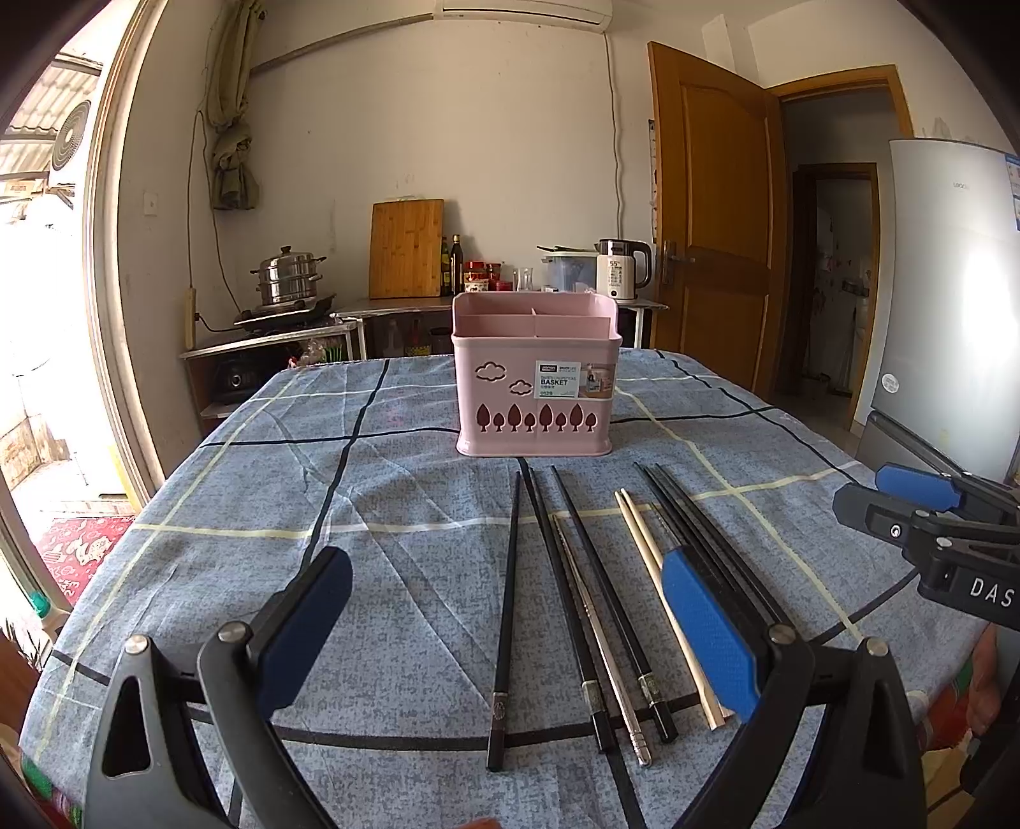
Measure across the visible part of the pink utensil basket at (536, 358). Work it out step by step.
Actual size ≈ 13.7 cm
Edges: (456, 374), (615, 374)
Apparent size = 615 - 456 = 159 px
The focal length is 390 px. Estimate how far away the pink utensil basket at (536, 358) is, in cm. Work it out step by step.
Distance from the camera = focal length * actual size / apparent size = 390 * 13.7 / 159 = 33.6 cm
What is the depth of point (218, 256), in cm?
120.0
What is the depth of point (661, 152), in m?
1.138
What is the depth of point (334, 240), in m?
1.433
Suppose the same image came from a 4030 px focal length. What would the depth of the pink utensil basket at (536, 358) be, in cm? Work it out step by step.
Distance from the camera = focal length * actual size / apparent size = 4030 * 13.7 / 159 = 347.2 cm
